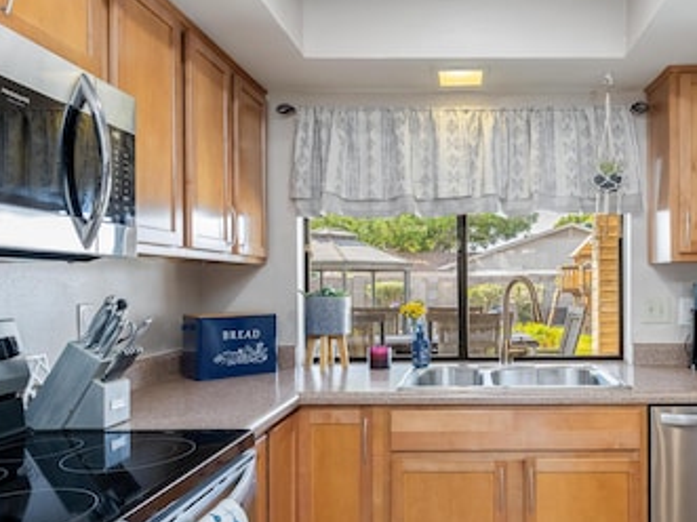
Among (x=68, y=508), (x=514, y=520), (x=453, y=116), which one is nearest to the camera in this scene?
(x=68, y=508)

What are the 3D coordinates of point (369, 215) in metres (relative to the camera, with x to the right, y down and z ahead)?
(0.11, -0.20, 3.07)

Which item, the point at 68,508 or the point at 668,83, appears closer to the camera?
the point at 68,508

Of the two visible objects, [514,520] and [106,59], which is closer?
[106,59]

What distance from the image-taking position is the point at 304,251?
10.5ft

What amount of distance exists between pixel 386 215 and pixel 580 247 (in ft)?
2.93

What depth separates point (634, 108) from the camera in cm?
284

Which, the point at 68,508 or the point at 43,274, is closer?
the point at 68,508

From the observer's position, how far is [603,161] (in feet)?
9.40

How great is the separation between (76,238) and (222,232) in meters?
1.02

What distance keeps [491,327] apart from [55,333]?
1.73 meters

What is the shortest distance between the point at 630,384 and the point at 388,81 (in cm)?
156

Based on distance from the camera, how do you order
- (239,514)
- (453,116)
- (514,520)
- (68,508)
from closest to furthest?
(68,508)
(239,514)
(514,520)
(453,116)

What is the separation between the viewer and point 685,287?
2794mm

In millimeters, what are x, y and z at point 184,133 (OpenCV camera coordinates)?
(-492, -393, 2299)

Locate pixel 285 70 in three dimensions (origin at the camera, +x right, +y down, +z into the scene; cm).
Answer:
(-23, -75, 284)

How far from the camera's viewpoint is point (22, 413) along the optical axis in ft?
5.95

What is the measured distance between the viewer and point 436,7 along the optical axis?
8.51 ft

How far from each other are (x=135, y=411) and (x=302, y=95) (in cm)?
162

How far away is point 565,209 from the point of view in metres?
2.90

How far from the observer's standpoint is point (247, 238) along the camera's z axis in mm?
2834

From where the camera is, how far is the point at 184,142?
2.30 m

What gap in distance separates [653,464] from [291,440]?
1.21m
